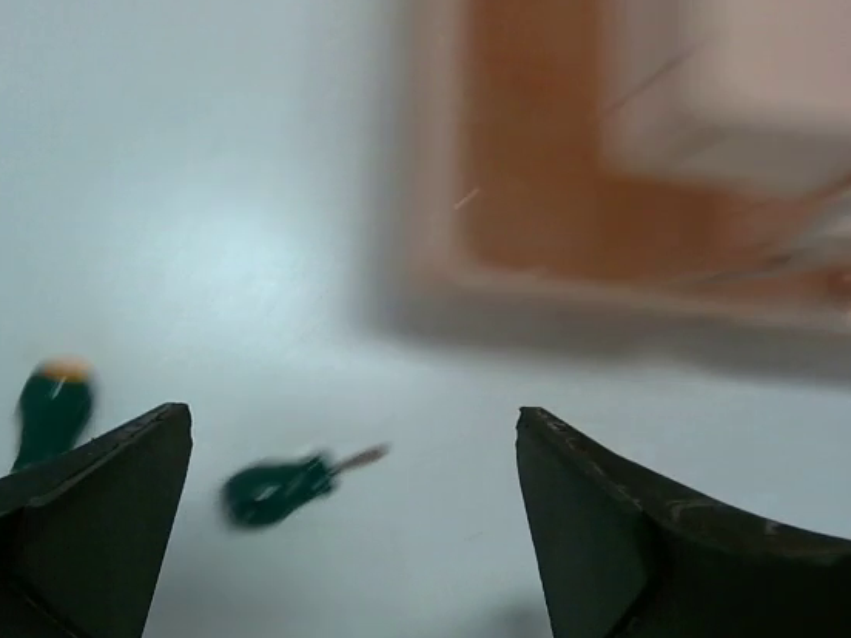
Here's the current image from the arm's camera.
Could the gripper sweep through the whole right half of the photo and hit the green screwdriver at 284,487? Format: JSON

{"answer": "no"}

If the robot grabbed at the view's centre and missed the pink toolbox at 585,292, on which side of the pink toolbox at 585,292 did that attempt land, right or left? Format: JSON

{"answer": "left"}

